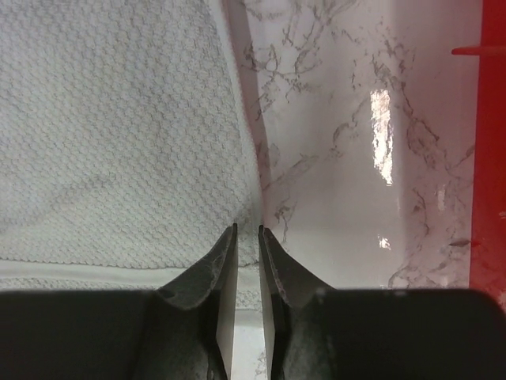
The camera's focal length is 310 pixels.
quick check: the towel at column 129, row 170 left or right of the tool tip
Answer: Left.
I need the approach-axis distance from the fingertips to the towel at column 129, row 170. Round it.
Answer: 3 centimetres.
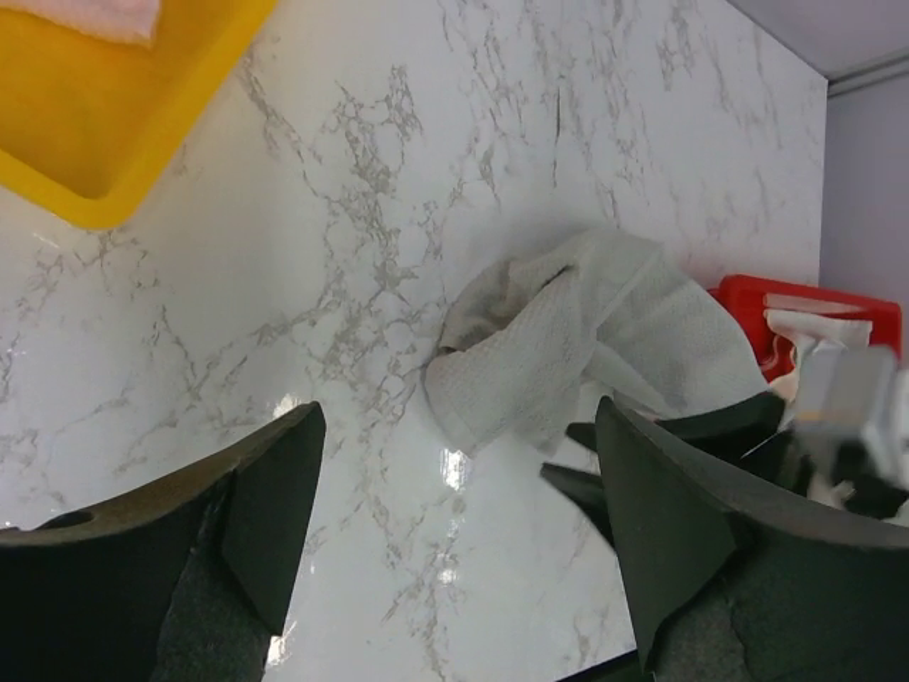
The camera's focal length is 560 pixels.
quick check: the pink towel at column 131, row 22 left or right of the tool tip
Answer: Left.
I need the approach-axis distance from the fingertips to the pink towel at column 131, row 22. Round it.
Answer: 21 centimetres.
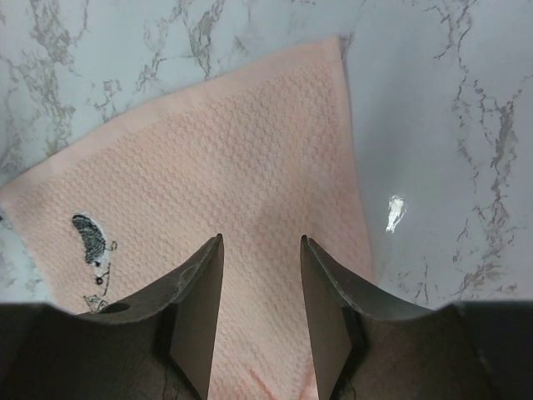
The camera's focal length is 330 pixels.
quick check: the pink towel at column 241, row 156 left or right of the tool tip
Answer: Left.
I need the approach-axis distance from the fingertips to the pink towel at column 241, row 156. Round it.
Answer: 5 centimetres.
